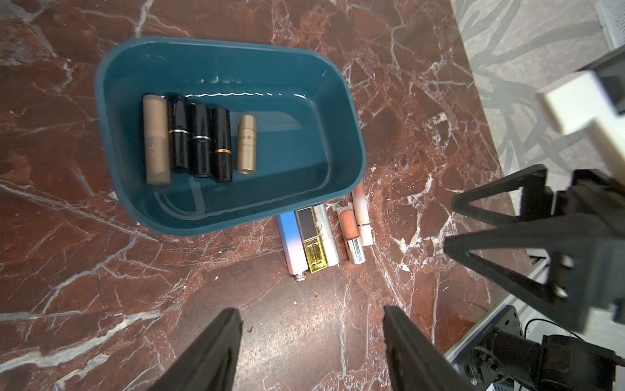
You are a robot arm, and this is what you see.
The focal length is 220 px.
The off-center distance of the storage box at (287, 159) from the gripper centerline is 0.031 meters to the left.
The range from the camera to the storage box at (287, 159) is 0.296 meters.
